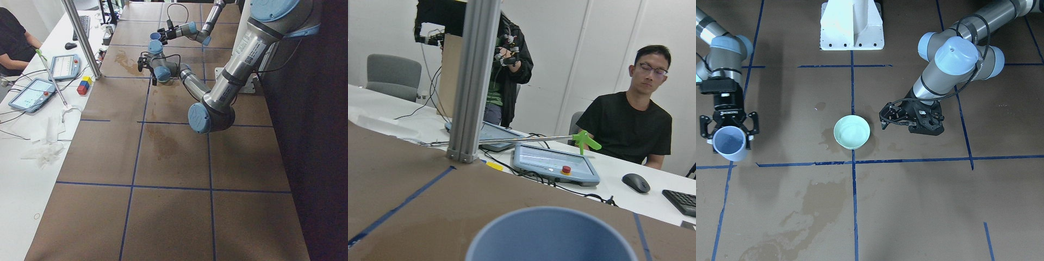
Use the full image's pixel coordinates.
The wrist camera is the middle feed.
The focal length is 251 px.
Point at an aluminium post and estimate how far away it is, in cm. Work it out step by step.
Position in the image: (470, 81)
Edge pixels: (458, 77), (489, 82)
Size in pixels = √((489 - 458)² + (82 - 77)²) = 31 px
Actual size ≈ 6.6 cm
Distance from the camera = focal length · actual size / size in pixels = 251 · 6.6 / 31 = 53.4 cm
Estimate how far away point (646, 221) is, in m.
0.509
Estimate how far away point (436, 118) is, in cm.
119.9
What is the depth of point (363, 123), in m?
0.899
